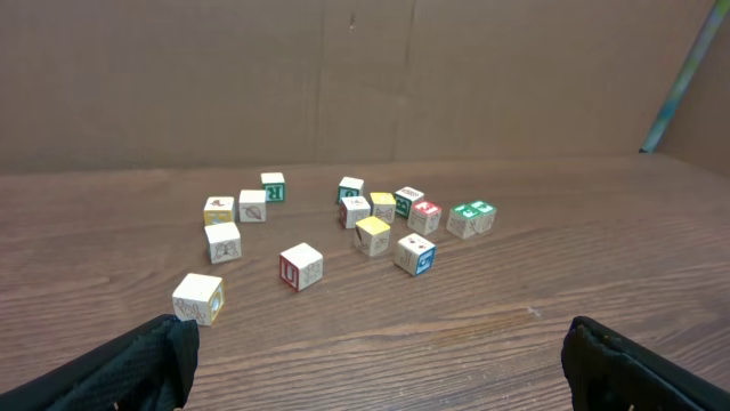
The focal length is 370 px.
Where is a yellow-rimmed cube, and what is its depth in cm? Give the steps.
Position in the image: (371, 228)
Endpoints: (367, 254), (375, 217)
Size in pixels = sqrt((375 - 367)**2 + (254 - 217)**2) = 38 px
Physical size ~ 4.3 cm
Distance from the camera = focal length * physical size / size in pixels = 370 * 4.3 / 38 = 41.9 cm
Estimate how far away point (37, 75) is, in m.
0.472
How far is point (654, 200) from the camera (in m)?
0.656
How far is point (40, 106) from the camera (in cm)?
48.8
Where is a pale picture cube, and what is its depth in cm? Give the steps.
Position in the image: (199, 300)
Endpoints: (172, 295), (224, 303)
Size in pixels = sqrt((224 - 172)**2 + (303 - 295)**2) = 53 px
Physical size ~ 4.4 cm
Distance from the camera = focal length * physical size / size in pixels = 370 * 4.4 / 53 = 30.7 cm
